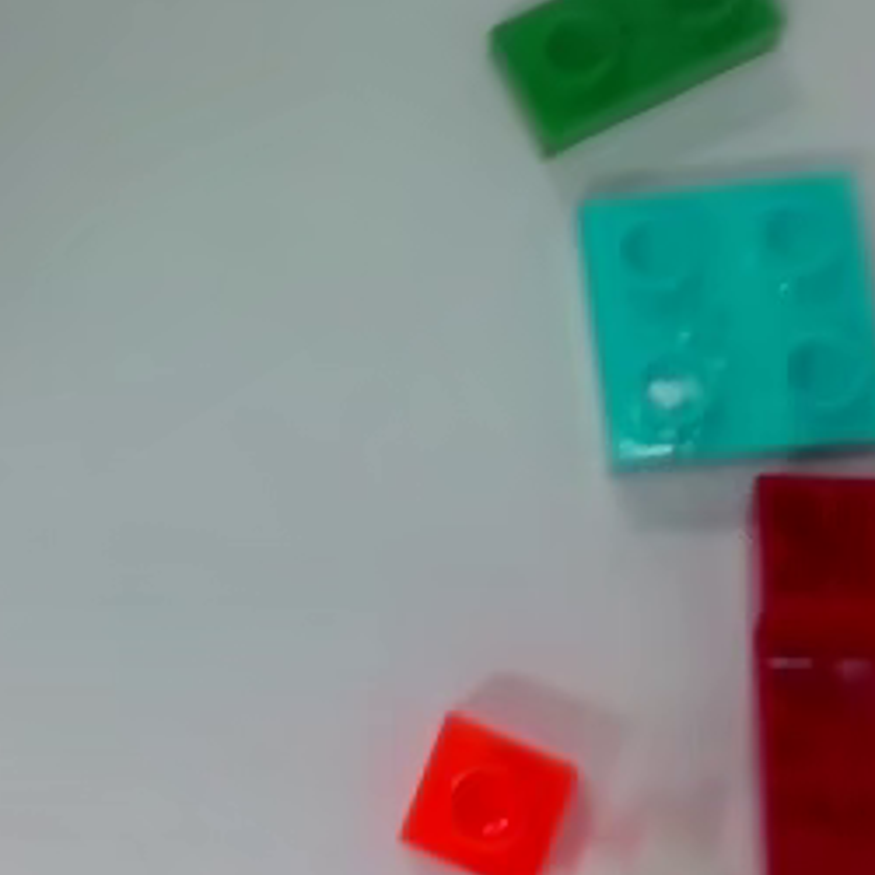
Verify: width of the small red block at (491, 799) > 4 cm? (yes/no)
no
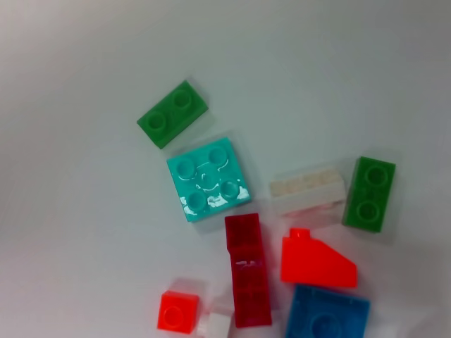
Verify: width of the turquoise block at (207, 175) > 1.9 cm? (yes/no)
yes
